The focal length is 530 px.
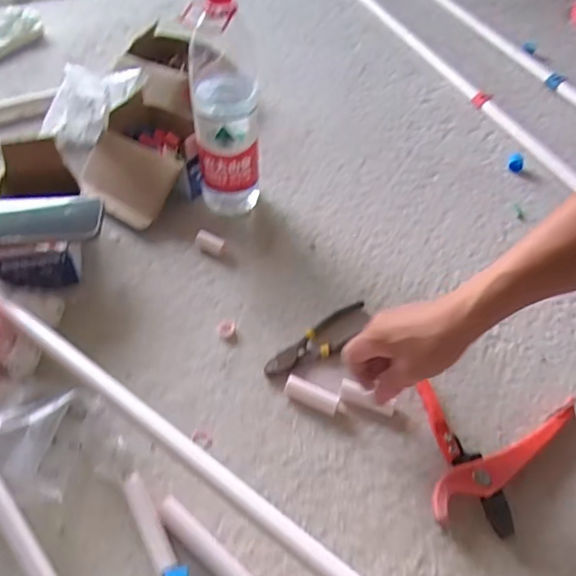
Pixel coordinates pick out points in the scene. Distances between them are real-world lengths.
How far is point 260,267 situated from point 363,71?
0.606 metres

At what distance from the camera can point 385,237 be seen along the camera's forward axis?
30.87 inches

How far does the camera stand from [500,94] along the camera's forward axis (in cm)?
102.6

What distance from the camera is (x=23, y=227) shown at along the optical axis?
69.2cm

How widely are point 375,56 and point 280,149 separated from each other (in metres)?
0.402

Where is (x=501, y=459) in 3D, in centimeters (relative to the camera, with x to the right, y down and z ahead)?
(21.7, 17.4, 55.8)

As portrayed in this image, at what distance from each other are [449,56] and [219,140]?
2.251 feet

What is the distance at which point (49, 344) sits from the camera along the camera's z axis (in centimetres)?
57.1

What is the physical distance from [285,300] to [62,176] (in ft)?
1.273

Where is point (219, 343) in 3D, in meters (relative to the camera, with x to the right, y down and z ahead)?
(-0.085, 0.068, 0.664)

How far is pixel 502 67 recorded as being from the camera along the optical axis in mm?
1108

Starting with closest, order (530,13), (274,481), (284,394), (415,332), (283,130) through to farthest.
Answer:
(415,332) < (274,481) < (284,394) < (283,130) < (530,13)

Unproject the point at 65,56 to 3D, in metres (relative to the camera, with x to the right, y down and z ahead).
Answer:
(-0.486, -0.504, 1.122)

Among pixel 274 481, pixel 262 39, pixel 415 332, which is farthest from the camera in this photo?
pixel 262 39

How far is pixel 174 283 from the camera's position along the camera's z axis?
2.393ft

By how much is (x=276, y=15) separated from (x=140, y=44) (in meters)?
0.314

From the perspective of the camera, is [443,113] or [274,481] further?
[443,113]

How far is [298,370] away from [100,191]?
0.435m

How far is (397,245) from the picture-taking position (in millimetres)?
775

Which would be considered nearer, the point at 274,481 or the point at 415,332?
the point at 415,332

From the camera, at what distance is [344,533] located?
0.531 metres

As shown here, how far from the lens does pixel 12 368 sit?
0.590 meters

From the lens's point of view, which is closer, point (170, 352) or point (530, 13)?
point (170, 352)
